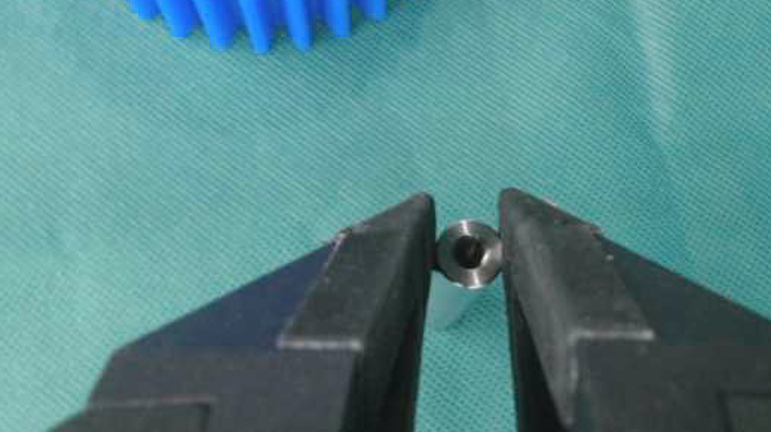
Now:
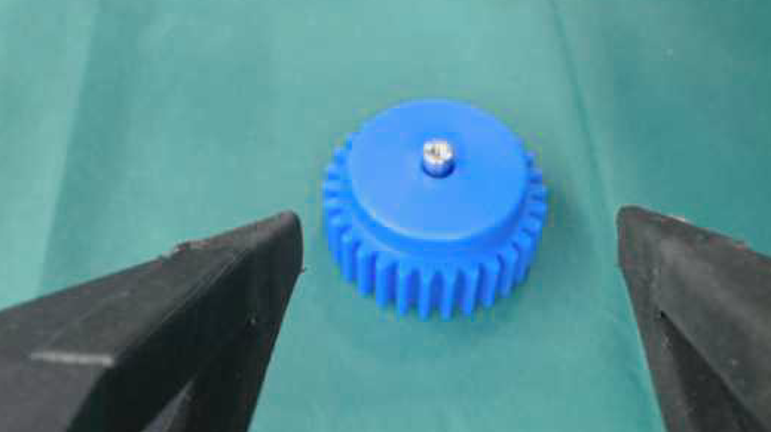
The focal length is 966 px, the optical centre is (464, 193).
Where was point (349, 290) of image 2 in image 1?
[119, 14]
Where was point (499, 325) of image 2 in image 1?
[399, 53]
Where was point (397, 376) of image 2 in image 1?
[219, 163]
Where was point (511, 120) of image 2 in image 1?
out of view
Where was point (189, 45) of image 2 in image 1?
out of view
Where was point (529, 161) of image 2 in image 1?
out of view
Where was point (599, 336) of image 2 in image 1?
[577, 56]
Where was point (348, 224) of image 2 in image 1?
out of view
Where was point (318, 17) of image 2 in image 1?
out of view
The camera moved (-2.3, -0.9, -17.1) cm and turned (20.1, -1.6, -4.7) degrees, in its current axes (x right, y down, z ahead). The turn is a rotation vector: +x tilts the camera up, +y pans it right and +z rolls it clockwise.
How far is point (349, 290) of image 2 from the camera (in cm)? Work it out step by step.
Same point in image 1: (119, 14)
Lens distortion: small
Without the rotation = (119, 14) rotated by (-20.1, 1.6, 4.7) degrees = (153, 330)
Disparity in x = 153 − 349 = -196 px
Pixels from centre = 153 − 464 = -311 px
Depth = (focal length × move right − pixels from centre × move ahead) ÷ disparity = (966 × (-2.3) − (-311) × (-17.1)) ÷ (-196) = (-2221.8 − 5318.1) ÷ (-196) = -7539.9 ÷ (-196) = 38.5 cm
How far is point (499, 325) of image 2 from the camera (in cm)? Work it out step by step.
Same point in image 1: (399, 53)
Lens distortion: small
Without the rotation = (399, 53) rotated by (-20.1, 1.6, 4.7) degrees = (423, 391)
Disparity in x = 423 − 499 = -76 px
Pixels from centre = 423 − 464 = -41 px
Depth = (focal length × move right − pixels from centre × move ahead) ÷ disparity = (966 × (-2.3) − (-41) × (-17.1)) ÷ (-76) = (-2221.8 − 701.1) ÷ (-76) = -2922.9 ÷ (-76) = 38.5 cm
